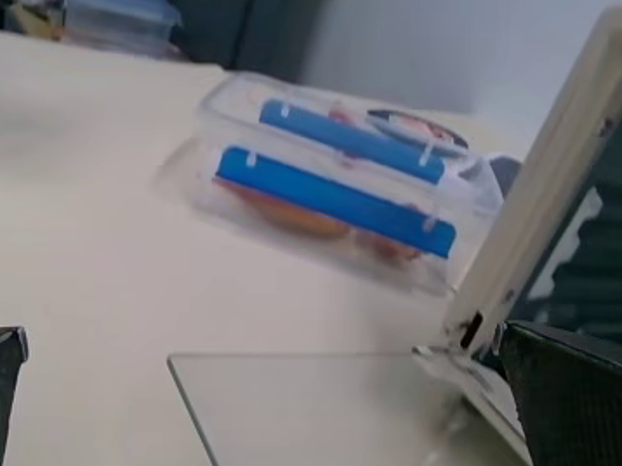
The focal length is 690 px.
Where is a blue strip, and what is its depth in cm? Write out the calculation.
Pixel: (362, 209)
Endpoints: (221, 158), (451, 242)
Apparent span = √((451 - 221)² + (242 - 158)²) = 245 px
Physical span ≈ 14.8 cm
Depth = focal length × physical span / apparent span = 690 × 14.8 / 245 = 41.7 cm
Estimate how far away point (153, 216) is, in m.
0.423
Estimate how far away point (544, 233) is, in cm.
28.9
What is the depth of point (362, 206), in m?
0.408
